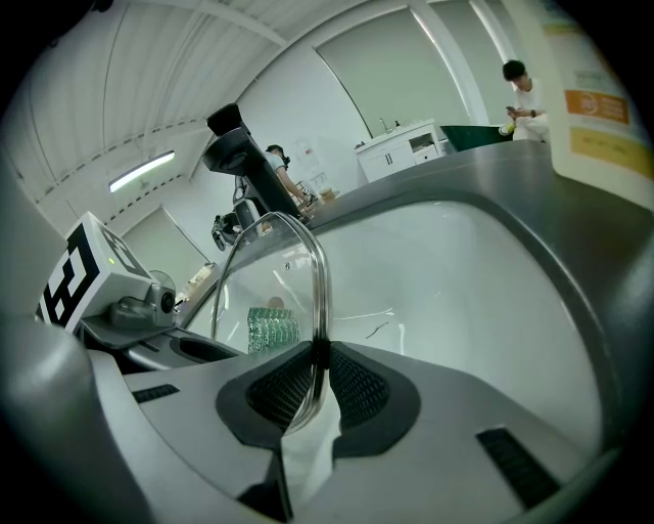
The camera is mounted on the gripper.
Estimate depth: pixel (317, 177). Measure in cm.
207.9cm.
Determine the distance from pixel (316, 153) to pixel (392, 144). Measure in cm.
111.8cm.
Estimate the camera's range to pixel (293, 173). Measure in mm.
2283mm.
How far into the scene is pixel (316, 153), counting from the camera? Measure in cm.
199.9cm.
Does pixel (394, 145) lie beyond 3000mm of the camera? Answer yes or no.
No.
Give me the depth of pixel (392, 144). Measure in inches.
56.1in.
